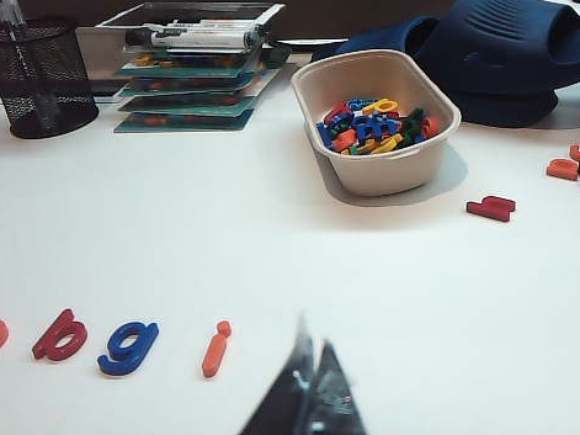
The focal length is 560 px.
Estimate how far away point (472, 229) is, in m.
0.387
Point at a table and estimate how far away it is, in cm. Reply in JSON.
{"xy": [485, 337], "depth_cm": 30.3}
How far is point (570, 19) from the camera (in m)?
0.526
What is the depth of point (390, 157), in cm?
38.9
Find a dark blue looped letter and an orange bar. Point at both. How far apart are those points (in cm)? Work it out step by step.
Dark blue looped letter: at (126, 348), depth ≈ 30.2 cm
Orange bar: at (214, 350), depth ≈ 29.9 cm
Gap across the image ≈ 4.8 cm
Depth gap = 30.2 - 29.9 = 0.3 cm
Distance = sqrt(gap across the image^2 + depth gap^2) = sqrt(4.8^2 + 0.3^2) = 4.8 cm
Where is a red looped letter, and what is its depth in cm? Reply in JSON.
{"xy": [58, 334], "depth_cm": 31.5}
